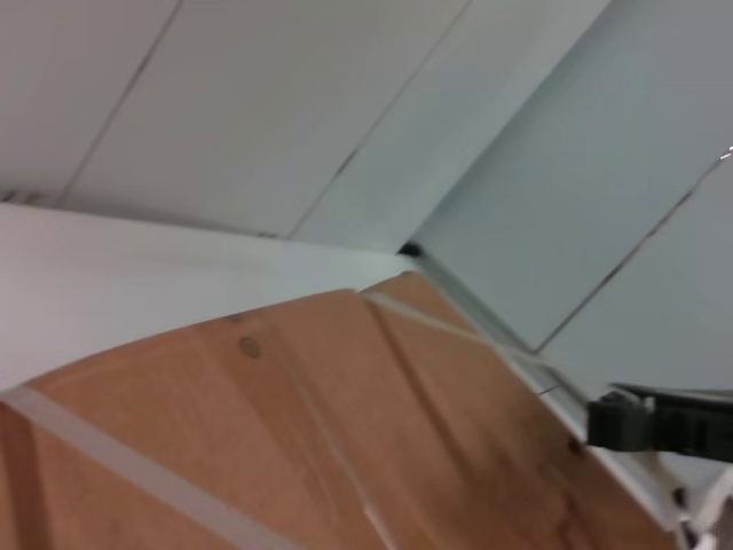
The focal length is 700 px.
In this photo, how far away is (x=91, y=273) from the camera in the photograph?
693mm

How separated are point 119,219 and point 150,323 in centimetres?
18.6

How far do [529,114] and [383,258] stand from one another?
37.0 cm

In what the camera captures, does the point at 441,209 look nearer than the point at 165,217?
No

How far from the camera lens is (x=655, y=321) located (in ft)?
3.798

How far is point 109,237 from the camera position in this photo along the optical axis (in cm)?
77.0

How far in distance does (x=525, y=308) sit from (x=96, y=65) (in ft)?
2.844

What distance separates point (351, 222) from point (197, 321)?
0.458 metres

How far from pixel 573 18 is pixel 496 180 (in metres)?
0.298

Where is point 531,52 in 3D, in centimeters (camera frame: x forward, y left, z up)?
(112.0, -27.6, 36.0)

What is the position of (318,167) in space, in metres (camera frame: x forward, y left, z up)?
(0.976, 0.056, 0.155)

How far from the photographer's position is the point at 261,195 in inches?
37.17

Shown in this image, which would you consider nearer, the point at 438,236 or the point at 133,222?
the point at 133,222

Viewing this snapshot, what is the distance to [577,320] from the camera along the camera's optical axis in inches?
48.07

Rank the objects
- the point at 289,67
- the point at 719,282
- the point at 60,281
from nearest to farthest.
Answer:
the point at 60,281 → the point at 289,67 → the point at 719,282

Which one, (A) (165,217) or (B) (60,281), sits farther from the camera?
(A) (165,217)

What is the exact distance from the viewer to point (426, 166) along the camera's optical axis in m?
1.174

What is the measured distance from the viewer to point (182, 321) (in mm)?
724

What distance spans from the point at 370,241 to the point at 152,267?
0.534 meters

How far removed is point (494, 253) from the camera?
1.298 m

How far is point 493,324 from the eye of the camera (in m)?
1.311

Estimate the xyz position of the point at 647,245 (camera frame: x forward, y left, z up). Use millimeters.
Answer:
(1161, -477, 53)

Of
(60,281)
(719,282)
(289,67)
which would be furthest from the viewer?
(719,282)
